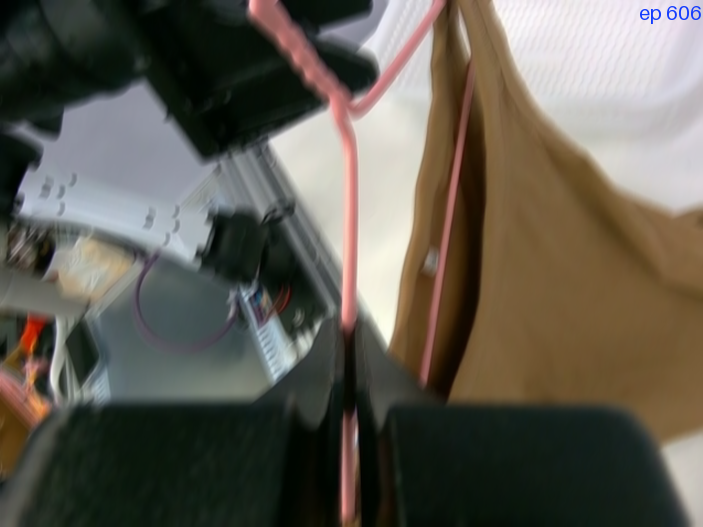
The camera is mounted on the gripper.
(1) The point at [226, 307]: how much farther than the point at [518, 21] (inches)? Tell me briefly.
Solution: 4.7 in.
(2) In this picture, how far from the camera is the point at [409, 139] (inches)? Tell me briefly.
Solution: It's about 23.5 in away.
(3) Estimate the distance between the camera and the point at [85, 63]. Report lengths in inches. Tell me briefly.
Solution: Roughly 7.9 in from the viewpoint.
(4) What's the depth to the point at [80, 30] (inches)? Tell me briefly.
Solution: It's about 7.5 in away.
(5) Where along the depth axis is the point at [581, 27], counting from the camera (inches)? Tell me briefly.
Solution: 20.1 in, roughly.
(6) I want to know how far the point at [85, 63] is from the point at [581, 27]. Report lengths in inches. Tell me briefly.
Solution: approx 21.2 in
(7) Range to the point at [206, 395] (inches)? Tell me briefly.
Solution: Its depth is about 25.3 in.
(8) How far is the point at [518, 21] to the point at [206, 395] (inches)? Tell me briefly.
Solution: My estimate is 26.7 in.
